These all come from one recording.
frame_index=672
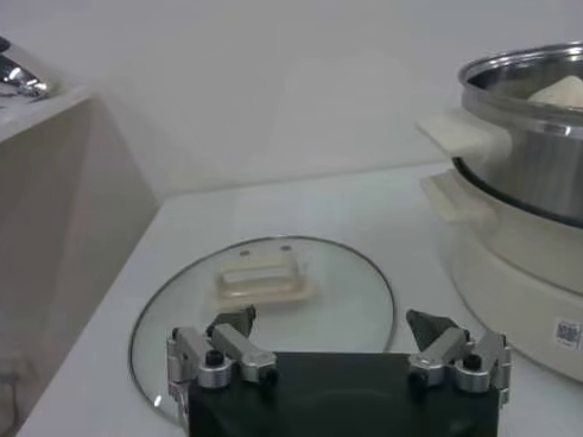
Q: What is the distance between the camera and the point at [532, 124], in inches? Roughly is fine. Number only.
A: 9
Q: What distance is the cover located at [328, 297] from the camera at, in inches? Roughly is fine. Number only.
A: 17
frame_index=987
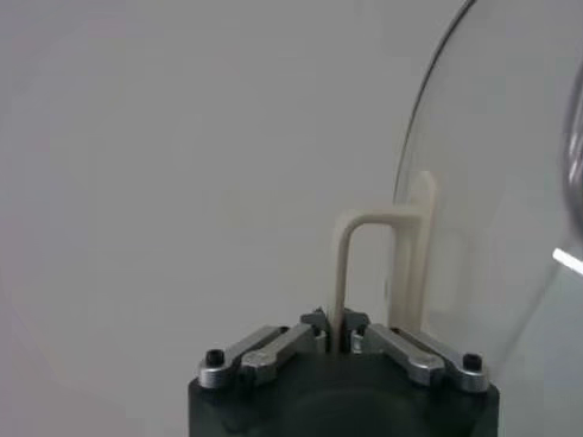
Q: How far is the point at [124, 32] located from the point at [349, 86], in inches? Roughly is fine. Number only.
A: 12
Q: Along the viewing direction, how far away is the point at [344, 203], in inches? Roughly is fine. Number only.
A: 22
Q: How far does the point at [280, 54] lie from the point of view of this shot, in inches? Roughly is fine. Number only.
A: 20
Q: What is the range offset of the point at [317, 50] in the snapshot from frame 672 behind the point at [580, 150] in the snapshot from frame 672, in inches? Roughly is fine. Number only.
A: 15
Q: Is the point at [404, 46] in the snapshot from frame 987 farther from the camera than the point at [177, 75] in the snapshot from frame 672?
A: No.
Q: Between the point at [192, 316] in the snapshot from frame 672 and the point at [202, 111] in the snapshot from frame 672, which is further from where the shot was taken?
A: point at [202, 111] in the snapshot from frame 672
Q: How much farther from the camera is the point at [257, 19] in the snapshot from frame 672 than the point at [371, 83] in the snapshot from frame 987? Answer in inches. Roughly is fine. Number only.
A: 3
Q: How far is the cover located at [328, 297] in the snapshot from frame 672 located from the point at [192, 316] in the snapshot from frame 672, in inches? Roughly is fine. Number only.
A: 6
